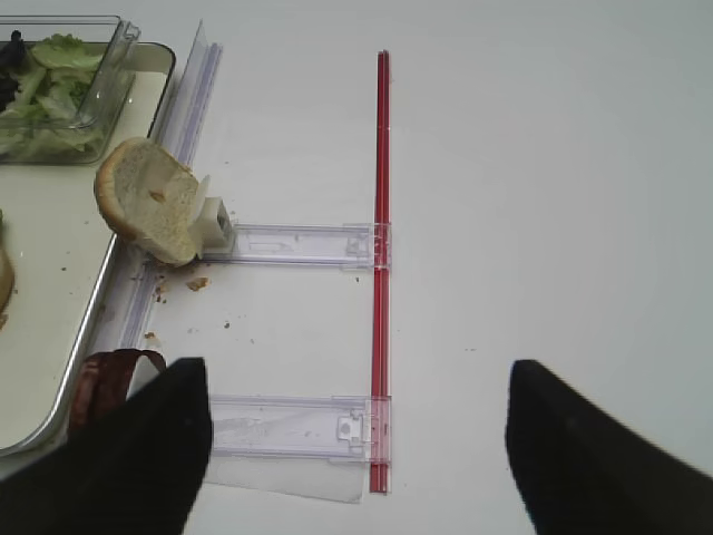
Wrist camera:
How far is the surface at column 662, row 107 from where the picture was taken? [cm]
Approx. 48.8 centimeters
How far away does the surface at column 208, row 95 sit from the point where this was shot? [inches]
Approx. 19.5 inches
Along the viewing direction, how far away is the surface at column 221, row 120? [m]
Approx. 0.477 meters
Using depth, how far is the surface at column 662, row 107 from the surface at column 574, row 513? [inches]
Approx. 19.5 inches
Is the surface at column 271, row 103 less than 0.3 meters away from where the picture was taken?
No
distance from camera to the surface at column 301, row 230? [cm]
Approx. 41.2 centimeters
